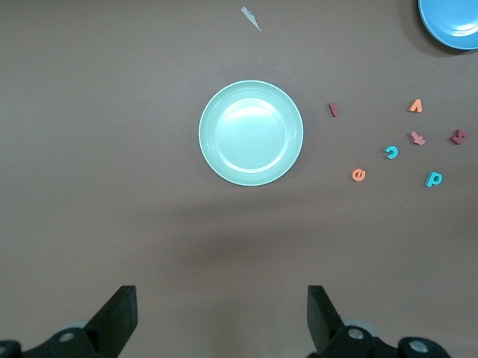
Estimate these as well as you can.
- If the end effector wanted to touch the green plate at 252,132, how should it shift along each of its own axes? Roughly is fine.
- Go 3 centimetres right, 12 centimetres up and 41 centimetres forward.
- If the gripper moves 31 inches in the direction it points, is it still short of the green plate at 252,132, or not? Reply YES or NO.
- NO
